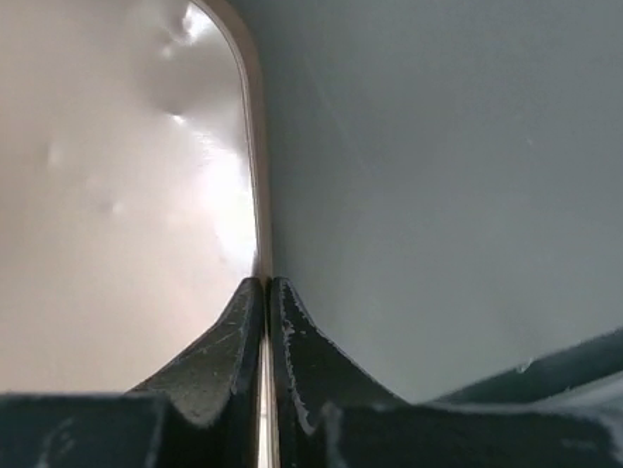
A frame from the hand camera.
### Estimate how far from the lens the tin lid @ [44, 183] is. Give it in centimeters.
about 16.9 centimeters

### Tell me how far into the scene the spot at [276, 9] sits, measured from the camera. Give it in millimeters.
about 158 millimeters

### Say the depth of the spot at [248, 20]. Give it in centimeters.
about 16.0 centimeters

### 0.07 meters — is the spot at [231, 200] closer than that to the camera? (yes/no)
no

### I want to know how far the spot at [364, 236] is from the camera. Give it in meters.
about 0.192 meters

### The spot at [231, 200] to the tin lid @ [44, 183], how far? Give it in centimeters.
about 6.0 centimeters

